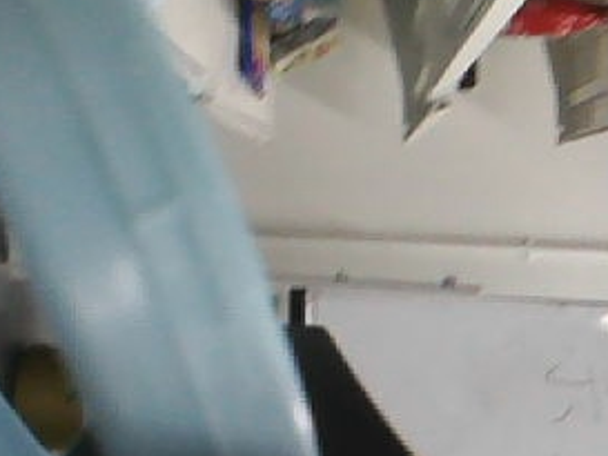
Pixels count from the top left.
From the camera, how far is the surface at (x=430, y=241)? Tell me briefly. Roughly 245.2 centimeters from the viewpoint.
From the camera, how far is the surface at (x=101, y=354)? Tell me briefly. Roughly 7.6 centimeters from the viewpoint.
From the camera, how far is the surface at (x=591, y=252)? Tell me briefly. Roughly 245.7 centimeters from the viewpoint.
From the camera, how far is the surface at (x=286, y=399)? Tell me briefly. Roughly 8.4 centimeters from the viewpoint.
